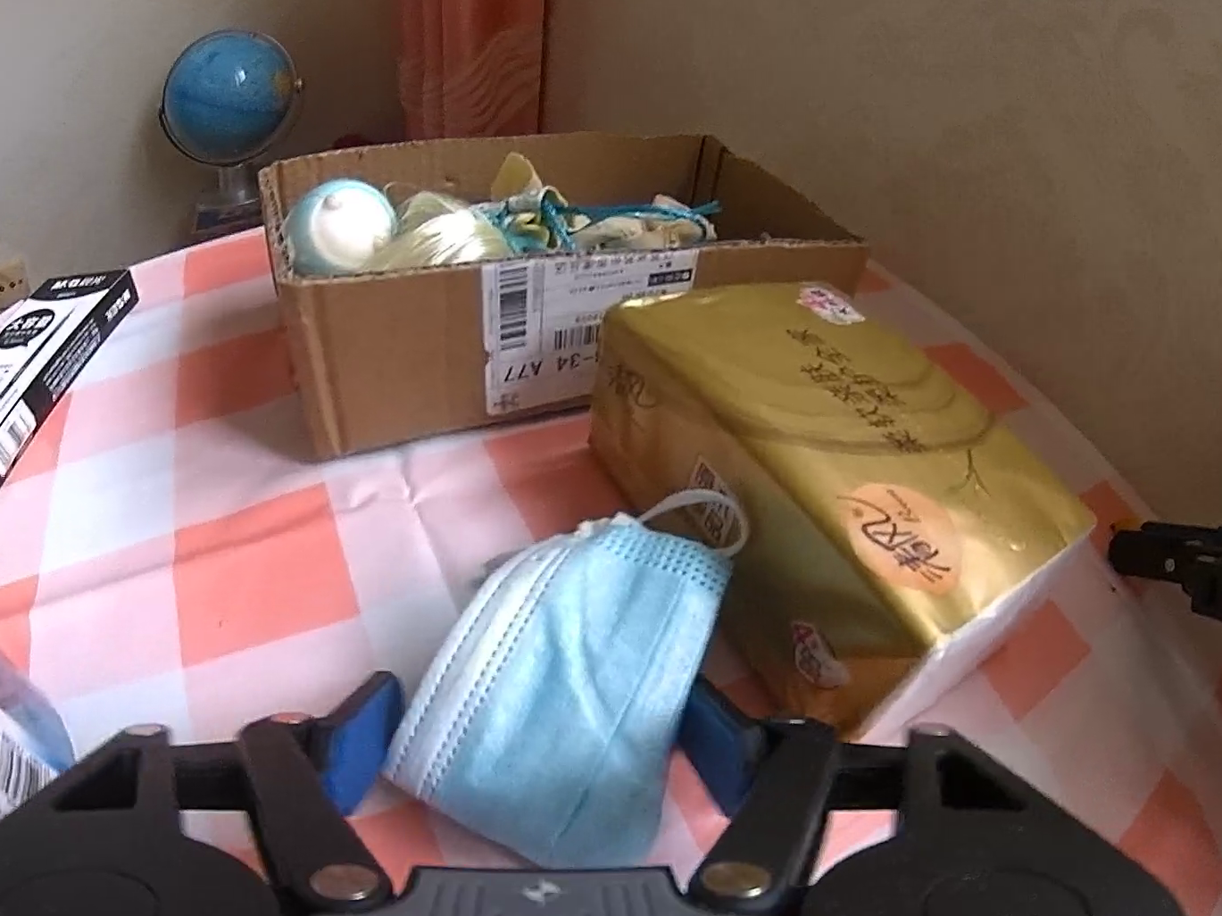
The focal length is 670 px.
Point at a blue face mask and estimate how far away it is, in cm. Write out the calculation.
Position in the image: (576, 688)
Edges: (454, 626), (686, 696)
Apparent size = sqrt((686 - 454)^2 + (696 - 626)^2) = 242 px
Actual size: about 4.9 cm
Distance = focal length * actual size / apparent size = 670 * 4.9 / 242 = 13.6 cm
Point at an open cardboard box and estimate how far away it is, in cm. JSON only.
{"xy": [549, 349], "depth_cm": 21.3}
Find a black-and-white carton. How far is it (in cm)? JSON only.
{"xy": [13, 385], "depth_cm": 22.1}
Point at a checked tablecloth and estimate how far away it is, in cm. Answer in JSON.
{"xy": [236, 572], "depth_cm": 18.8}
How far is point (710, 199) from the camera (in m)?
0.313
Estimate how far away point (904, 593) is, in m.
0.118
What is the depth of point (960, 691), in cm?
16.8
